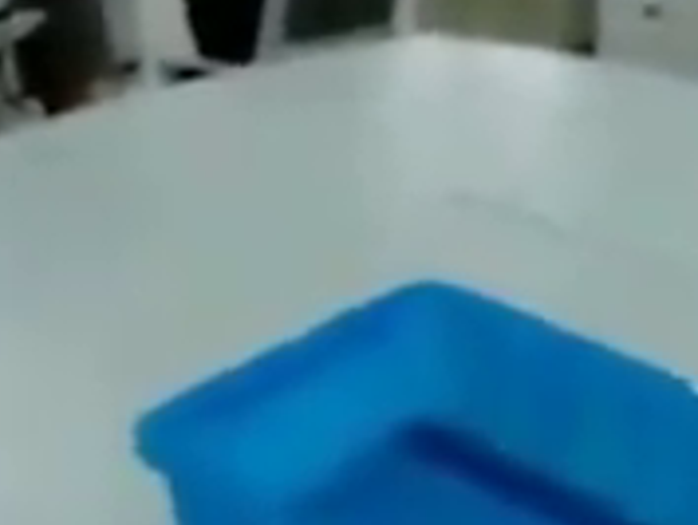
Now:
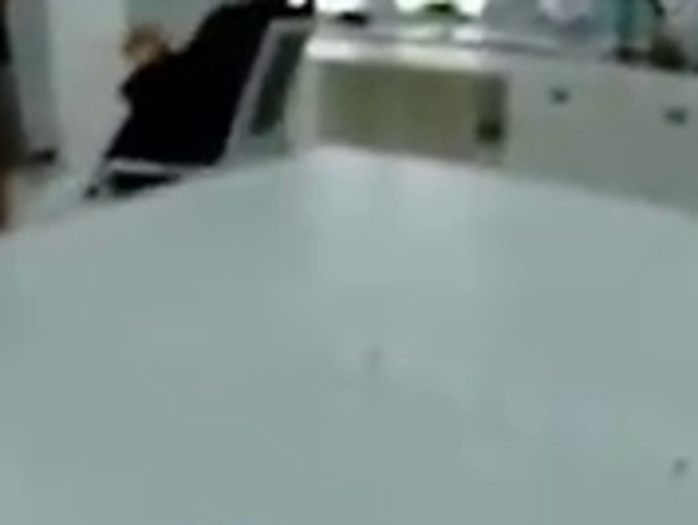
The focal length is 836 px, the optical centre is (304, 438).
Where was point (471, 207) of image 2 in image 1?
[583, 87]
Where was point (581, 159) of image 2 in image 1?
[671, 76]
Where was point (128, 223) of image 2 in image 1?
[232, 90]
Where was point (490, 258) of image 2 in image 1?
[609, 127]
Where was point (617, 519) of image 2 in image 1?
out of view
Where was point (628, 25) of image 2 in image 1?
out of view
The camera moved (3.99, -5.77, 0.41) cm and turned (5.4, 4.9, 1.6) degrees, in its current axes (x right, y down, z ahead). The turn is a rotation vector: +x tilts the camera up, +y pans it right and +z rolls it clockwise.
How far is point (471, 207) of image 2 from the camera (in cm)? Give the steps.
Same point in image 1: (583, 87)
Lens distortion: too large to triangulate
Estimated depth ≈ 84.0 cm
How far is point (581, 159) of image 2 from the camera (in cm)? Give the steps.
Same point in image 1: (671, 76)
Lens distortion: too large to triangulate
Estimated depth ≈ 244.5 cm
